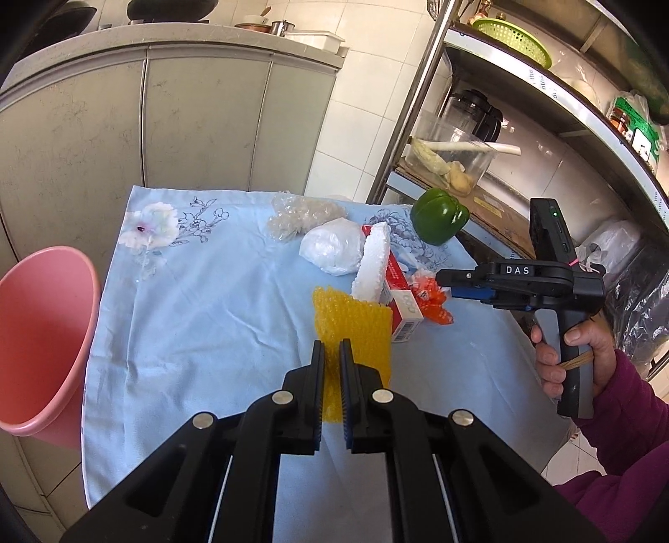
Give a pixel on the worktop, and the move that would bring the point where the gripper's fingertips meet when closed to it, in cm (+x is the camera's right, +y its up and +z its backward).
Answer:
(209, 318), offset (-10.4, 0.6, -7.1)

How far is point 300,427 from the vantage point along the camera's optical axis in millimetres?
68

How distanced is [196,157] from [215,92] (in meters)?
0.191

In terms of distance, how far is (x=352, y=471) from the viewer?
145 millimetres

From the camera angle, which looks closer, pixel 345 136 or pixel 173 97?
pixel 173 97

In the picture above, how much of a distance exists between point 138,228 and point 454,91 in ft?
3.062

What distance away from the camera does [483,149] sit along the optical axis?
0.489 meters

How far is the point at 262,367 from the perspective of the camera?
187 mm

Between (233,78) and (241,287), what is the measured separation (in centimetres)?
64.3

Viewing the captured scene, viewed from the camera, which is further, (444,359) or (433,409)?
(444,359)

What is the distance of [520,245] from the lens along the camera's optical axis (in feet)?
1.512

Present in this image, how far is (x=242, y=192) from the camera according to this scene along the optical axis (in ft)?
1.077

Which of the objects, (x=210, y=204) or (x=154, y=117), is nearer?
(x=210, y=204)

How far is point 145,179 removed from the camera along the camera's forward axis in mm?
483

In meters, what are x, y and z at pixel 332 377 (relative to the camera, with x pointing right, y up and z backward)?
(0.000, -0.047, -0.124)

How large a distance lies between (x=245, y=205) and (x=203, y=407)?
249 millimetres

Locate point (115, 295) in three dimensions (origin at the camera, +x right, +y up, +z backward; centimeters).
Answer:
(-19.6, -1.1, -17.2)

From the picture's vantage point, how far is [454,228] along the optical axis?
0.365 m
